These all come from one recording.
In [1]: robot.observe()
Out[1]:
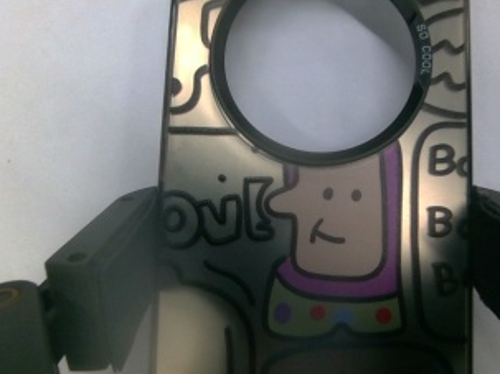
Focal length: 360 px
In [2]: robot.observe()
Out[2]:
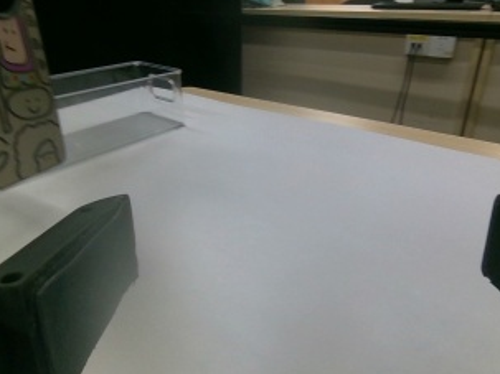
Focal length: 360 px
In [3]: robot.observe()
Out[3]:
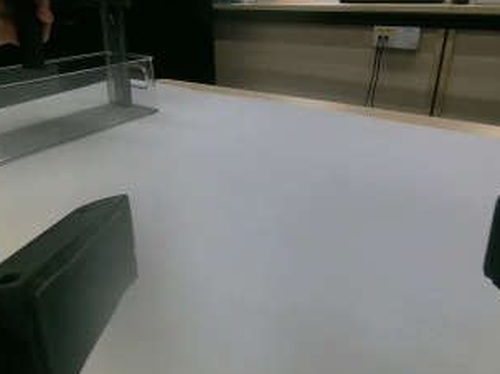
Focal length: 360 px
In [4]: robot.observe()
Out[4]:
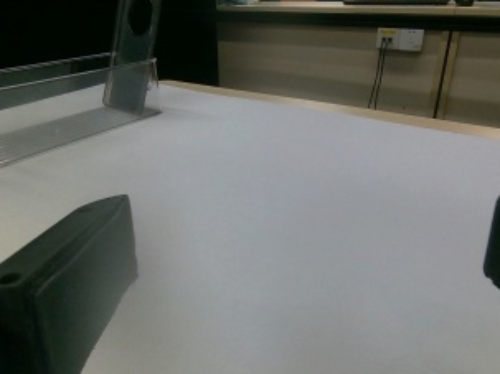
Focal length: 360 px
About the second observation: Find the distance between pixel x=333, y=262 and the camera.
approximately 9.4 in

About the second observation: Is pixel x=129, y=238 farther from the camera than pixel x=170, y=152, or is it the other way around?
pixel x=170, y=152

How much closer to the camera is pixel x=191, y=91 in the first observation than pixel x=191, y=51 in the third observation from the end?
50.4 in

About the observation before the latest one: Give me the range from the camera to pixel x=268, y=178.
approximately 12.7 in

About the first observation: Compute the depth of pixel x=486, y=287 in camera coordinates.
approximately 3.0 in

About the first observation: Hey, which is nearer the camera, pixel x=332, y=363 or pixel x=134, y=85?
pixel x=332, y=363

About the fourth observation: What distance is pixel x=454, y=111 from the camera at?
approximately 54.6 in

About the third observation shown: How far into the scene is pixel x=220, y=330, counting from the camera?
approximately 7.3 in

